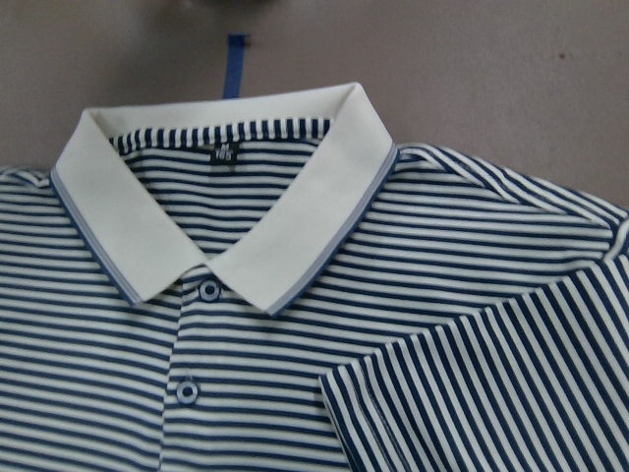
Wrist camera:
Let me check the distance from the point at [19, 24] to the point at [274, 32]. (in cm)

17.0 cm

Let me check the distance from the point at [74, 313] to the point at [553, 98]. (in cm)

27.8 cm

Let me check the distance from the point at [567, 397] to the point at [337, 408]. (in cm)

10.1 cm

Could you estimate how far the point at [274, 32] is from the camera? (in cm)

27.3 cm

